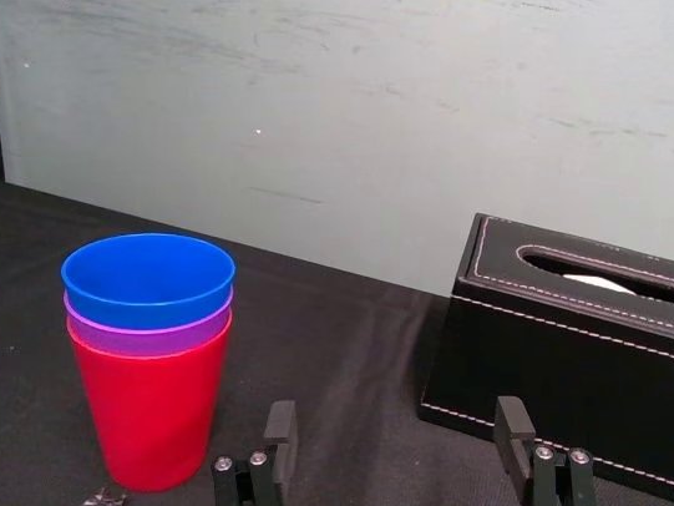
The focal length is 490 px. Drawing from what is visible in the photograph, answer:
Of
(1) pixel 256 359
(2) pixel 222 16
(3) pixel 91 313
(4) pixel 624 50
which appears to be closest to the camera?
(3) pixel 91 313

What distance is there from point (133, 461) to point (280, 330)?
154 millimetres

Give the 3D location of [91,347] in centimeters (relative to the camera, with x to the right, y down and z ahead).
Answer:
(-9.0, 3.5, 18.3)

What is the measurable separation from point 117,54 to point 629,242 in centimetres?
79.7

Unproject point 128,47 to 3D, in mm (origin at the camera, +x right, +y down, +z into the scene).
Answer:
(-311, -308, 757)

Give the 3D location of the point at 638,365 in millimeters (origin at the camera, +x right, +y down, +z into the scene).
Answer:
(149, 56, 231)

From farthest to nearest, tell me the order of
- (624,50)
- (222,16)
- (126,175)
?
(126,175) → (222,16) → (624,50)

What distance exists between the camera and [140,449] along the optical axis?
0.207m

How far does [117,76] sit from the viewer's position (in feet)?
2.556

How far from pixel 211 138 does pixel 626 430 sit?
68.5 centimetres

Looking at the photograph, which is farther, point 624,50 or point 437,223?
point 437,223

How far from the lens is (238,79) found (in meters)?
0.726

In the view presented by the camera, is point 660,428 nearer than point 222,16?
Yes

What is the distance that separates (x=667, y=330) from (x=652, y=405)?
4.1cm

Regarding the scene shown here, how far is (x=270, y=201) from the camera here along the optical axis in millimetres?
781

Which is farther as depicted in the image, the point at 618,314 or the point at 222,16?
the point at 222,16

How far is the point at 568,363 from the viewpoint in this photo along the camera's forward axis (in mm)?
243

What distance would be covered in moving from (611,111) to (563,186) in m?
0.108

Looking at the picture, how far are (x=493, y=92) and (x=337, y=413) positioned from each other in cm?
50.6

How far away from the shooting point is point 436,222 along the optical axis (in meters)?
0.718

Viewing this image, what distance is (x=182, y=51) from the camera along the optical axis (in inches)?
28.97

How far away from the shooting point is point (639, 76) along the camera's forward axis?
1.909 feet

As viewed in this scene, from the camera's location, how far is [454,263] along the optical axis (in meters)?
0.732
